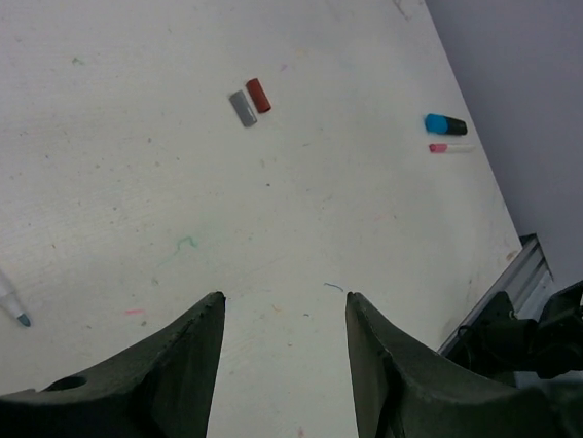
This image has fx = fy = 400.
depth to the surface at (48,159)	0.26 meters
the surface at (370,80) depth from viewpoint	0.51 meters
farther from viewpoint the surface at (470,138) vs the surface at (64,138)	the surface at (470,138)
Euclidean distance the surface at (529,97) to the surface at (516,58)	0.07 meters
shallower of the surface at (432,409) and the surface at (516,58)	the surface at (432,409)
Euclidean the surface at (432,409)–the surface at (64,138)	0.29 meters
distance camera to the surface at (529,97)	0.64 meters
estimated 3D distance, the surface at (48,159) to the surface at (470,138)	0.59 meters
